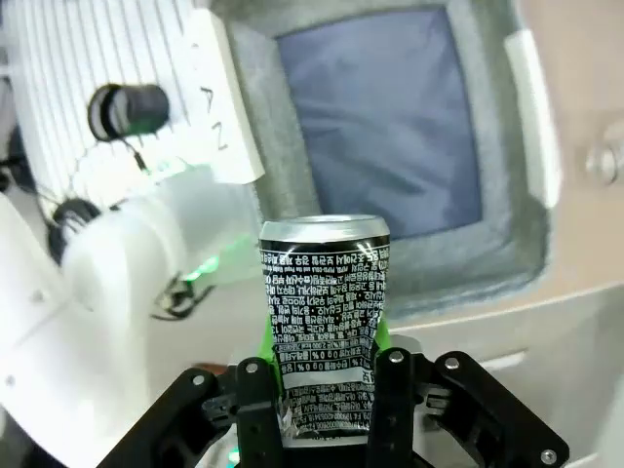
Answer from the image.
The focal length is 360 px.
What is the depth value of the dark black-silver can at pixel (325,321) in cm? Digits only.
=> 11.3
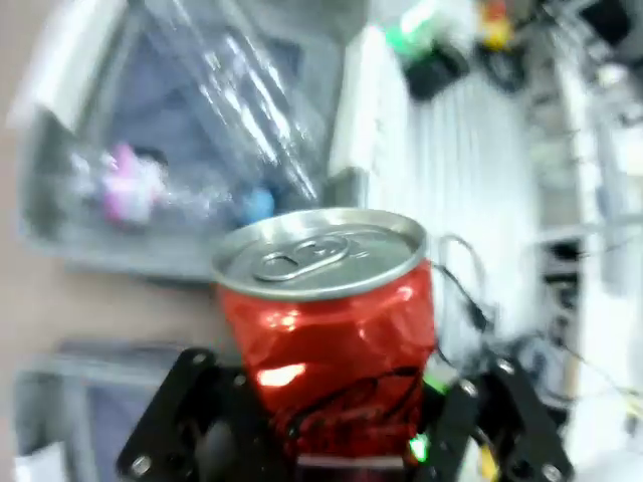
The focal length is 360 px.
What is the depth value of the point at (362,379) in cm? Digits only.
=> 9.1
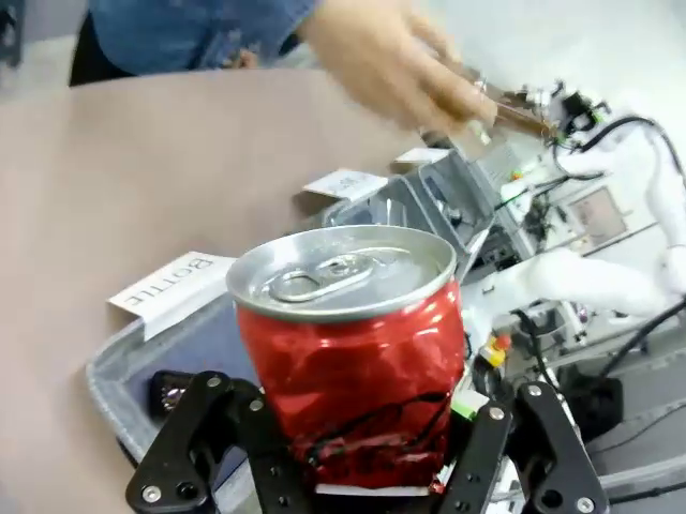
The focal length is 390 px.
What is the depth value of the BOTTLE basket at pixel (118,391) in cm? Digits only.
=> 33.0
